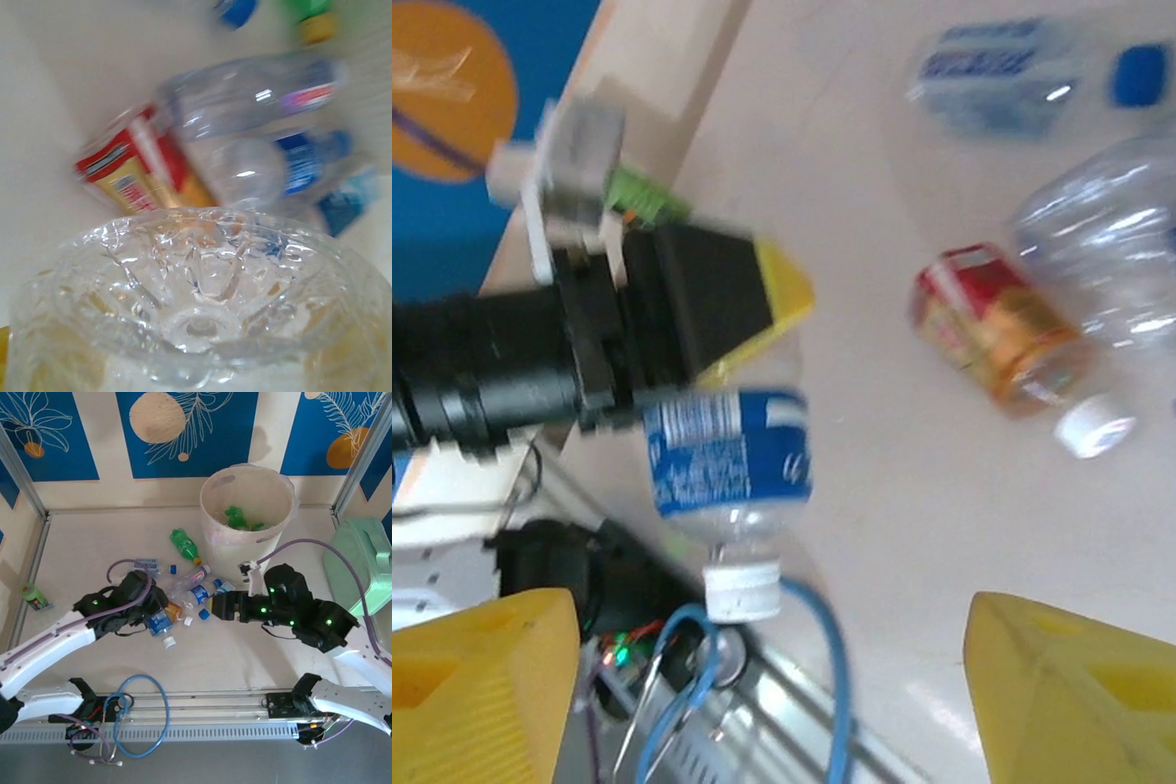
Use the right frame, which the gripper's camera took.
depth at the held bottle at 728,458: 24.0 centimeters
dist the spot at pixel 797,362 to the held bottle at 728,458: 27.3 centimeters
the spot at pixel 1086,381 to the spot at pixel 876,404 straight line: 14.5 centimeters
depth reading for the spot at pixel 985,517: 37.2 centimeters
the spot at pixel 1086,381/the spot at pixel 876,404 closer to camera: the spot at pixel 1086,381
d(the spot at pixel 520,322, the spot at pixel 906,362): 27.7 centimeters
